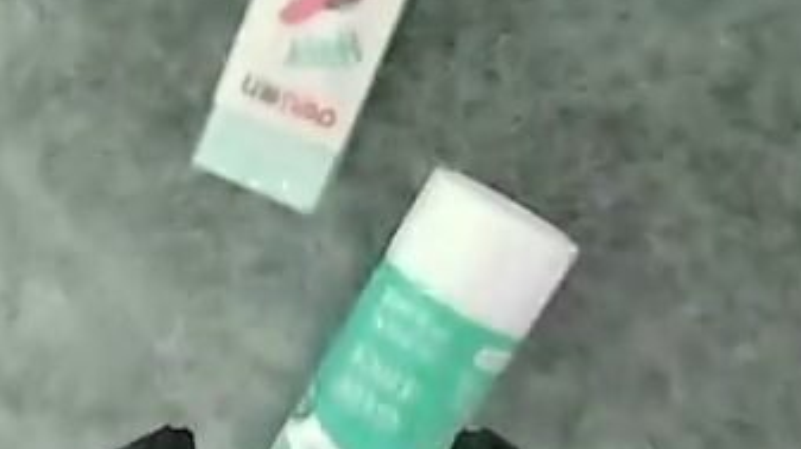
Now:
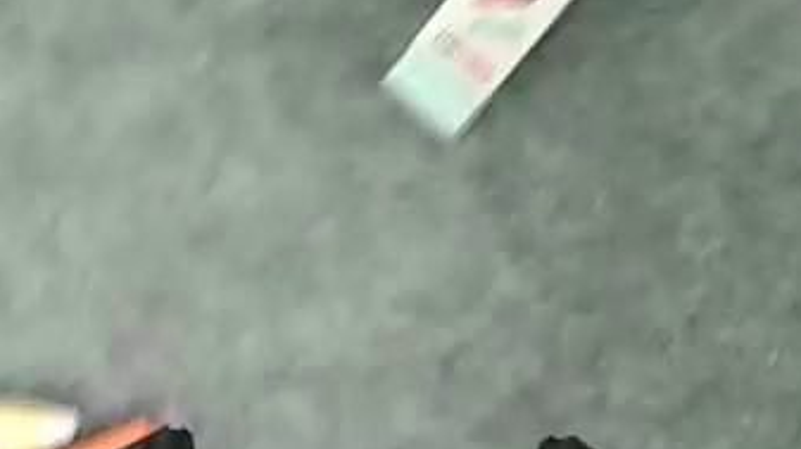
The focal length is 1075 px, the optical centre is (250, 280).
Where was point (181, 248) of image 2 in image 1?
[1, 404]
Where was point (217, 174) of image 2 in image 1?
[16, 303]
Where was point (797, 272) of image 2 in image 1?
out of view
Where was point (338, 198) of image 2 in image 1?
[179, 298]
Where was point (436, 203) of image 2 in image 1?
[307, 275]
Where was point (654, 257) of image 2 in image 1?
[614, 282]
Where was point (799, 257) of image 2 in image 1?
out of view
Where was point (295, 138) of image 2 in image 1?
[102, 234]
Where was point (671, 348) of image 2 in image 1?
[664, 393]
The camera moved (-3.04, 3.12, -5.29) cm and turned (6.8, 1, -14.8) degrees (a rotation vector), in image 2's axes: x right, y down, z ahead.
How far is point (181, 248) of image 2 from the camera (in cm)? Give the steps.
In image 1: (1, 404)
Lens distortion: small
Without the rotation = (1, 404) rotated by (-6.8, -1, 14.8) degrees = (-64, 463)
Disparity in x = -64 - 181 = -245 px
Pixels from centre = -64 - 250 = -314 px
Depth = (focal length × move right - pixels from centre × move ahead) / disparity = (1075 × (-3.04) - (-314) × (-5.29)) / (-245) = (-3268 - 1661.06) / (-245) = -4929.06 / (-245) = 20.1 cm
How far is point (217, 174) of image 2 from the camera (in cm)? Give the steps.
In image 1: (16, 303)
Lens distortion: small
Without the rotation = (16, 303) rotated by (-6.8, -1, 14.8) degrees = (-20, 367)
Disparity in x = -20 - 217 = -237 px
Pixels from centre = -20 - 250 = -270 px
Depth = (focal length × move right - pixels from centre × move ahead) / disparity = (1075 × (-3.04) - (-270) × (-5.29)) / (-237) = (-3268 - 1428.3) / (-237) = -4696.3 / (-237) = 19.8 cm
